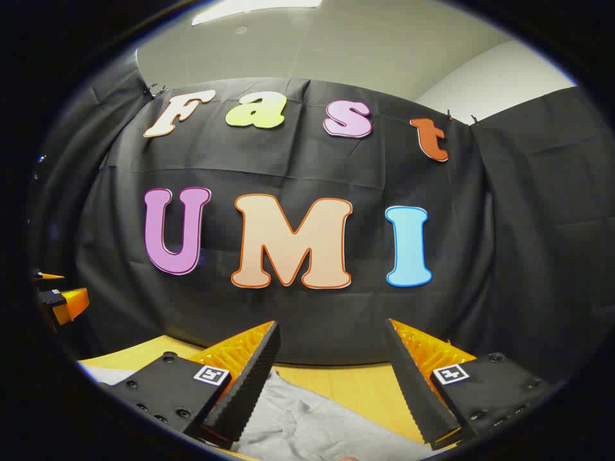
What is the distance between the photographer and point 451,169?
2.713ft

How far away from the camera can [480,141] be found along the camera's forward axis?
2.821 ft

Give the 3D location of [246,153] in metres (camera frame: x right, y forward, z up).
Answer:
(-0.232, 0.698, 0.320)

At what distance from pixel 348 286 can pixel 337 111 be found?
34.66 inches

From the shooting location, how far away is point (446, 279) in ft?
2.10

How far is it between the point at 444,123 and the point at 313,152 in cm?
96.3

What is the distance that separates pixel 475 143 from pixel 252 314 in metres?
1.62

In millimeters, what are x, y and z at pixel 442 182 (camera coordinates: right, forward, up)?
(628, 800, 265)

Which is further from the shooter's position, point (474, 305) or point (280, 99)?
point (280, 99)

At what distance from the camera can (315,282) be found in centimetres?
63.0

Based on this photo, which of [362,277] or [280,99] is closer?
[362,277]

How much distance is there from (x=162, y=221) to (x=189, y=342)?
0.52 metres

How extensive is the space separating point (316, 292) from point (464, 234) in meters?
0.69

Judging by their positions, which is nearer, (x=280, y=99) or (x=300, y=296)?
(x=300, y=296)

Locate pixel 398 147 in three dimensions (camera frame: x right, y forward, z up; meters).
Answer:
(0.414, 0.833, 0.451)

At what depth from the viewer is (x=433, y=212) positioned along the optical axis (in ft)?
2.46

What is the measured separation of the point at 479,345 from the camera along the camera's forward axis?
52.1 centimetres

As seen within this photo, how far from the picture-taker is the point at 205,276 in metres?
0.61

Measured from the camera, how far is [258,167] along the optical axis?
0.70 meters

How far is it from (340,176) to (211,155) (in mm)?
507

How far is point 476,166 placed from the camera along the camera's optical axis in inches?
32.48
